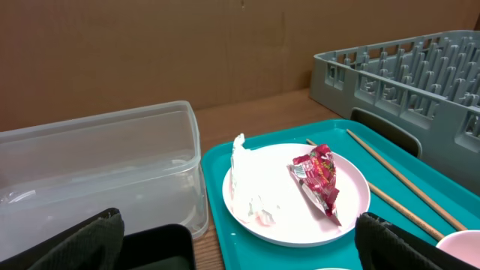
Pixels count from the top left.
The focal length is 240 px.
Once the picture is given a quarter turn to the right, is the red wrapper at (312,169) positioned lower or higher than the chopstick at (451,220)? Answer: higher
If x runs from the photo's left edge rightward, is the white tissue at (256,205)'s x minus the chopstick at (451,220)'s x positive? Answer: no
